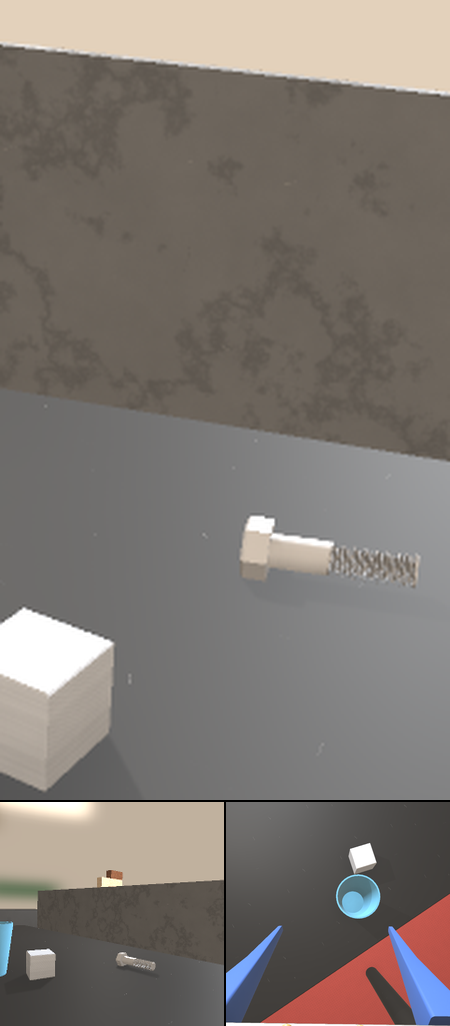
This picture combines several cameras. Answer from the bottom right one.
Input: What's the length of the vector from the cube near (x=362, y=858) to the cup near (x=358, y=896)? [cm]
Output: 9.4 centimetres or so.
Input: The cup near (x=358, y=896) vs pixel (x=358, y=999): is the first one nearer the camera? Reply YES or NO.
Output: YES.
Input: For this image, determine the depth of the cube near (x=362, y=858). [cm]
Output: That's 42.1 centimetres.
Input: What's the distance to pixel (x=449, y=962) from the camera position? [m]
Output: 1.333 metres or so.
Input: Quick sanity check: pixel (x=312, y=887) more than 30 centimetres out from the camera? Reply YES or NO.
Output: YES.
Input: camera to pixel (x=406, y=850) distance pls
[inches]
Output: Depth: 18.7 inches.
